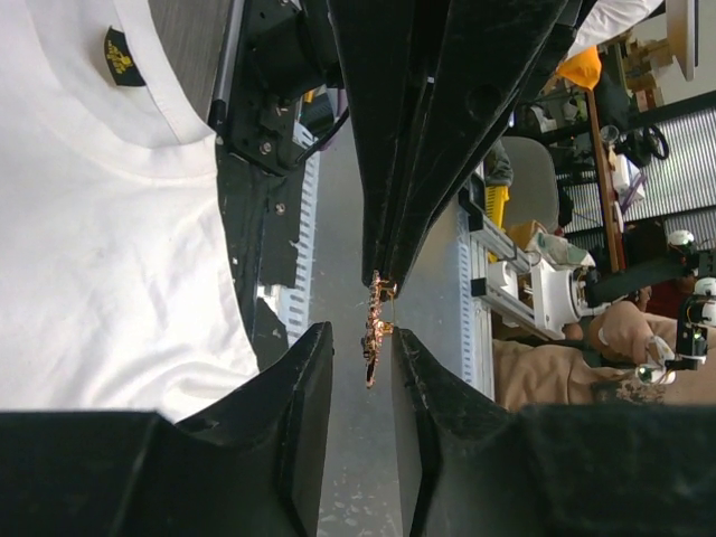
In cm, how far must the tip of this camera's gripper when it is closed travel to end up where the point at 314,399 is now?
5.5

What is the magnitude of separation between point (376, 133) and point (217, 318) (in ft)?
0.884

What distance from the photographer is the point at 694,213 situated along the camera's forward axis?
3.595 metres

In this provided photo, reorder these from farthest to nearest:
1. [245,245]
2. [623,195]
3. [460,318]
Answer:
[623,195]
[460,318]
[245,245]

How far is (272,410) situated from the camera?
0.255 ft

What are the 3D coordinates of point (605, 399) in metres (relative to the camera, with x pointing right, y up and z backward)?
(0.505, -0.268, -0.969)

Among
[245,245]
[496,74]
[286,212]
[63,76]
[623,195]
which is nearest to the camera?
[496,74]

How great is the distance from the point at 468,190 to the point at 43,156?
0.620m

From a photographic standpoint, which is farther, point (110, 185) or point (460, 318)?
point (460, 318)

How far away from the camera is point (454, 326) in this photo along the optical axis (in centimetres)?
71.5

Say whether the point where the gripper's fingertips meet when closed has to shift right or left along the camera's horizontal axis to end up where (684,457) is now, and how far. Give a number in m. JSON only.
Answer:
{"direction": "right", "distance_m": 0.022}

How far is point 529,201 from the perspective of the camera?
1499mm

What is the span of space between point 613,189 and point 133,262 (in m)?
2.934

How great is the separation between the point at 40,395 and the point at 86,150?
5.95 inches

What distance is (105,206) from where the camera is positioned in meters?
0.314

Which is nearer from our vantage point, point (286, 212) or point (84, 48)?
point (84, 48)

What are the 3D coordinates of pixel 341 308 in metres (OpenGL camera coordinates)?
(-0.016, -0.041, -0.499)

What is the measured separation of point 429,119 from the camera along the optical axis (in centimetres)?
12.0

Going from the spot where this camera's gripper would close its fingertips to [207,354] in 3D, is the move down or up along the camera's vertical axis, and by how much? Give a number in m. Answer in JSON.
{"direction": "down", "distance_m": 0.043}

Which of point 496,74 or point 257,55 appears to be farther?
point 257,55

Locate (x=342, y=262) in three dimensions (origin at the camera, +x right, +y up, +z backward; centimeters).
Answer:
(-1.6, 0.6, -51.2)

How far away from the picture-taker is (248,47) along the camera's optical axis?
0.436 metres

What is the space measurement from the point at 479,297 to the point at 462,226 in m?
0.120

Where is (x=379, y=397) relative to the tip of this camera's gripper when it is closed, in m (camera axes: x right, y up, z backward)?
(0.024, -0.122, -0.378)

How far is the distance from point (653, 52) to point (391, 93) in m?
4.683

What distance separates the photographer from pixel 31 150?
0.927 ft

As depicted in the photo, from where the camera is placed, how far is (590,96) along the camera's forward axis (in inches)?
106.70
